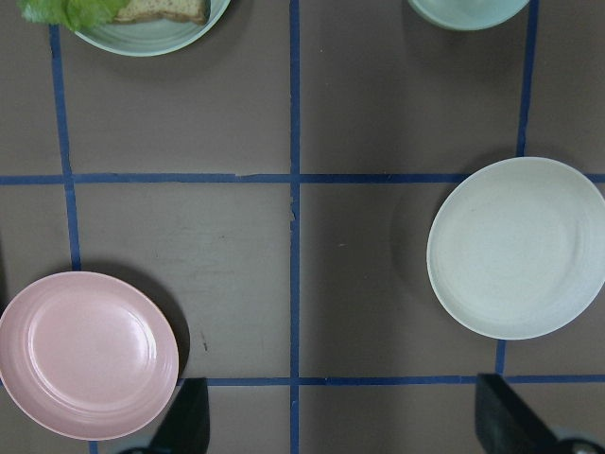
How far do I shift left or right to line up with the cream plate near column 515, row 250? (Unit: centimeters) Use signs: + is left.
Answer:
-21.9
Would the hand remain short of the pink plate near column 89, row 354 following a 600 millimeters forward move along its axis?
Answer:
No.
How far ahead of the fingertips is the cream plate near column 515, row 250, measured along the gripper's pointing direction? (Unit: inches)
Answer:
13.0
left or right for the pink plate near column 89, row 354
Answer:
left
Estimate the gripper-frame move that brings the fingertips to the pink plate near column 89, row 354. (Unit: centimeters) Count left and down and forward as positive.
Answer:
(26.4, 12.6, 33.2)
